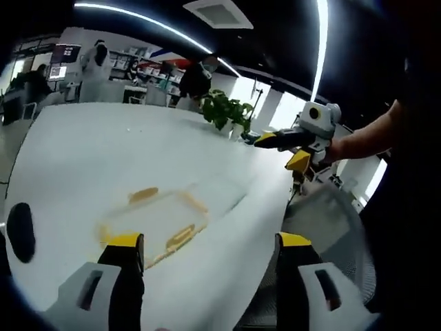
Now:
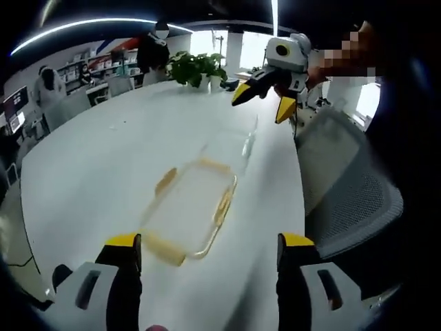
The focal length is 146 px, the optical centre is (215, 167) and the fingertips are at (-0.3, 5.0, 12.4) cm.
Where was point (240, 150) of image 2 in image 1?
[226, 201]
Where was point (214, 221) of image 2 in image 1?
[166, 246]
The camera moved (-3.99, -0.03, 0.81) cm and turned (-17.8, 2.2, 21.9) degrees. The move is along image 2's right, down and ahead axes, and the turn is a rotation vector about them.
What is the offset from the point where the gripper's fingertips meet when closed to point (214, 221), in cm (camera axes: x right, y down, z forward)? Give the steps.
Match in image 1: (166, 246)
Lens distortion: too large to triangulate
Depth by eye ≈ 20.8 cm
Right of the camera ≈ -0.2 cm
Down from the camera ≈ 8.0 cm
From the fingertips = (right, down, depth) − fingertips = (-0.2, 8.0, 20.8) − (-0.3, 5.0, 12.4) = (0.1, 3.0, 8.4) cm
Between the fingers? no
